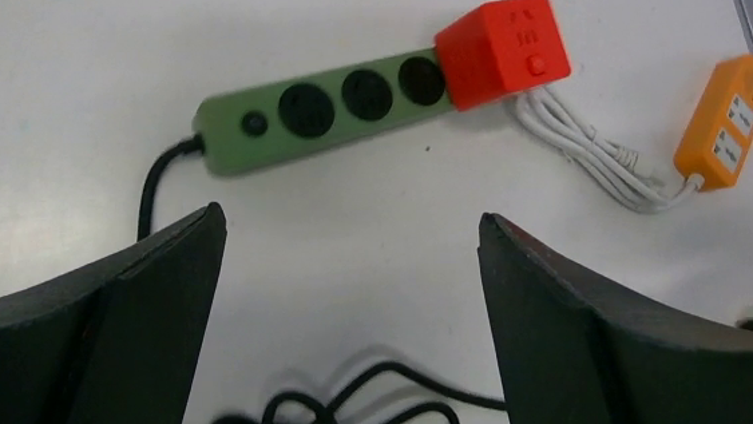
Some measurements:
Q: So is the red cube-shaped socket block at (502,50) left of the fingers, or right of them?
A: Right.
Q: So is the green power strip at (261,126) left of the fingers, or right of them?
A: Left.
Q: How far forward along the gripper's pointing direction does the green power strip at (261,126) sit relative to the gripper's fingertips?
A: 13.7 cm.
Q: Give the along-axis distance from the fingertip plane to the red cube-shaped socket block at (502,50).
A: 18.0 cm.
